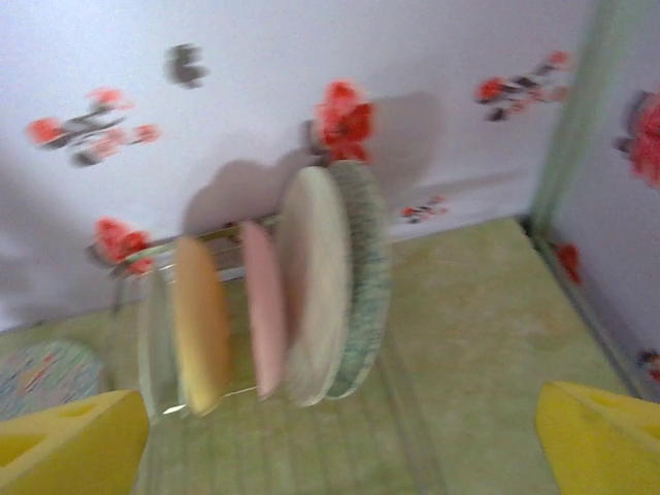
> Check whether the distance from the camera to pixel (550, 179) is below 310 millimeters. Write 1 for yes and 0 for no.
0
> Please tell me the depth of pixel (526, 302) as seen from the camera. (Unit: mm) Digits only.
530
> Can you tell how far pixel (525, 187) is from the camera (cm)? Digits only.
58.4
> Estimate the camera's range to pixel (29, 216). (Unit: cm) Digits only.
47.8
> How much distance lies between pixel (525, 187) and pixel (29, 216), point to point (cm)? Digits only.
65.7
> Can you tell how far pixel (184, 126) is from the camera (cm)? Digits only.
42.9
